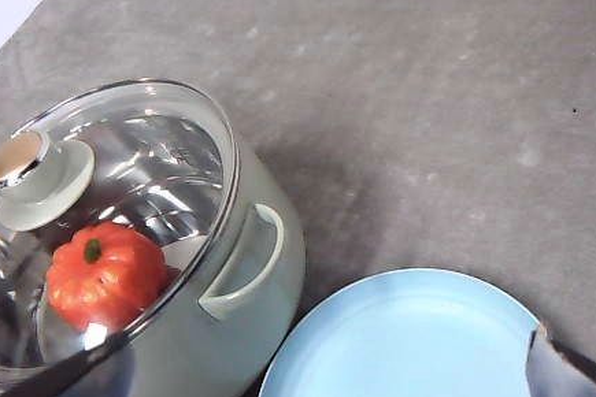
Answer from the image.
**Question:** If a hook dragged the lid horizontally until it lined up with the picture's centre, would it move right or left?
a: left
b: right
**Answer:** b

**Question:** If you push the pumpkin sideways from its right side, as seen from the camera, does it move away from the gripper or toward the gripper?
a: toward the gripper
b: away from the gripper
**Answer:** b

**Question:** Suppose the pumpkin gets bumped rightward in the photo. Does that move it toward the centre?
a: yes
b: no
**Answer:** a

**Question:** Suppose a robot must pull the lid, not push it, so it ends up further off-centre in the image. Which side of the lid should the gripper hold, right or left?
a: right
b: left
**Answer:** b

